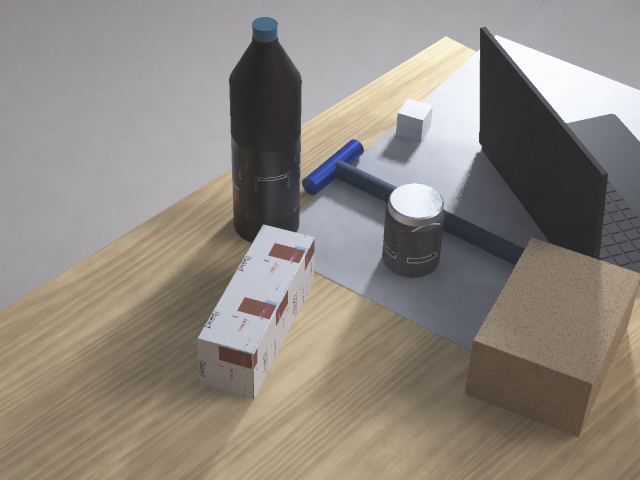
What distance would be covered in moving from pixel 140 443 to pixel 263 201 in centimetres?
36.0

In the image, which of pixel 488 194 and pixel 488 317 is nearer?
pixel 488 317

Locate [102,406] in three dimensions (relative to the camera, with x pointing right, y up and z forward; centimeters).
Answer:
(-24.9, -19.1, 142.7)

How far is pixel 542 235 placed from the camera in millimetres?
1659

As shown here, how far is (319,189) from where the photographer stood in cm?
170.1

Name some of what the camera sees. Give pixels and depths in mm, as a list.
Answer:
- cube (414, 120): 1783 mm
- bottle (265, 135): 1511 mm

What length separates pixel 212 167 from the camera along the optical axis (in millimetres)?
2922

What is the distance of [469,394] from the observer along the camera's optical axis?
56.99 inches

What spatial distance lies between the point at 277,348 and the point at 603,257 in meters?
0.448

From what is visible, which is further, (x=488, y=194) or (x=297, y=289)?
(x=488, y=194)

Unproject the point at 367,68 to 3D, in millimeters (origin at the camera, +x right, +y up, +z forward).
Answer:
(123, 445, 3236)

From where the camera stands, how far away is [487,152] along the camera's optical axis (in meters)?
1.770

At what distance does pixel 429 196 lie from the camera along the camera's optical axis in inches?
61.14

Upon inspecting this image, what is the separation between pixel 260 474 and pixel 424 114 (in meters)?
0.645

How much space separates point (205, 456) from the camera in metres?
1.378

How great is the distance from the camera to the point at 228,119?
10.043ft

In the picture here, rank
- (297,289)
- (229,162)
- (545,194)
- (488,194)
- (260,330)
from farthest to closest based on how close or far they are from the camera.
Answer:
(229,162), (488,194), (545,194), (297,289), (260,330)

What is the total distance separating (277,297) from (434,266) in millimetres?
241
